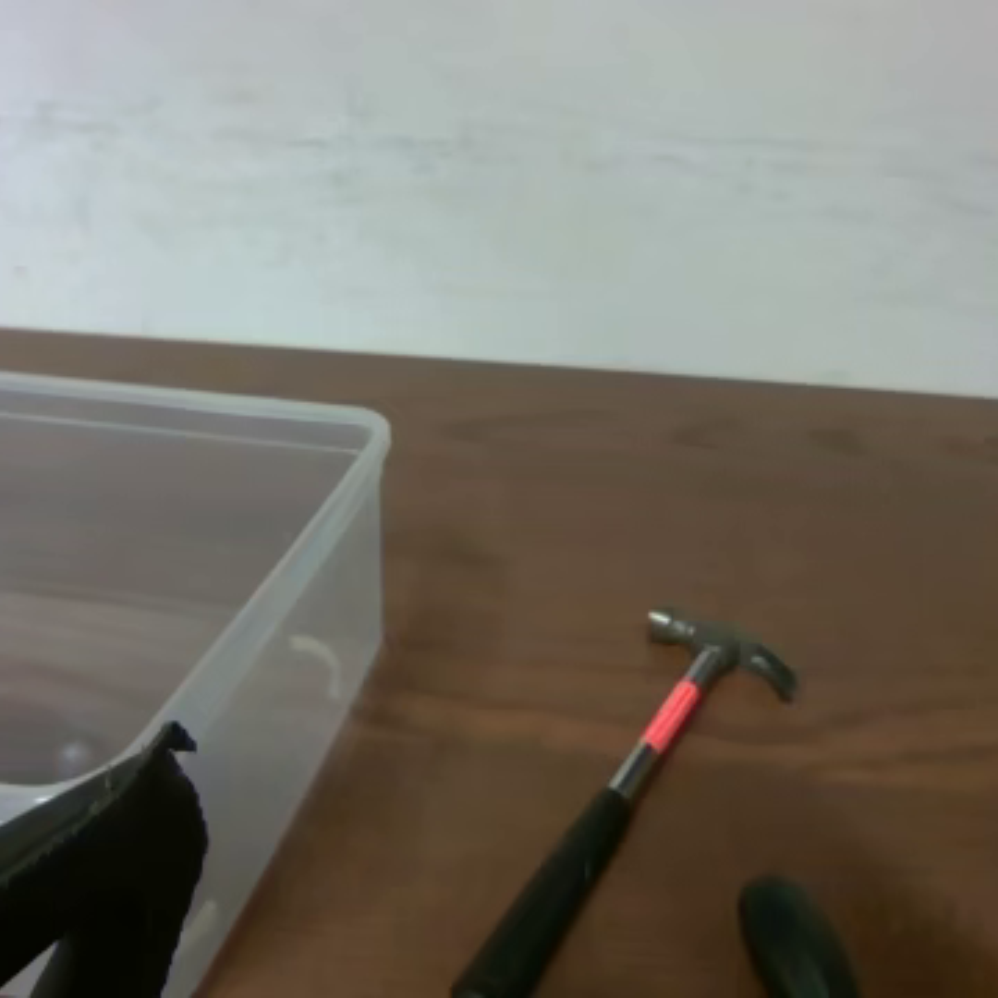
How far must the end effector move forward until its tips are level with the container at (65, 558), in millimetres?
251
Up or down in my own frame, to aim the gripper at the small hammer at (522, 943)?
down
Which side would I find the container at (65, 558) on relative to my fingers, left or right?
left
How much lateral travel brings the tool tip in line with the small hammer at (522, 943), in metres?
left 0.029
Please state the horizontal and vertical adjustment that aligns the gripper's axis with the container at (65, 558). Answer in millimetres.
left 231 and down 106
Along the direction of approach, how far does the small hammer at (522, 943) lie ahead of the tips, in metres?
0.108
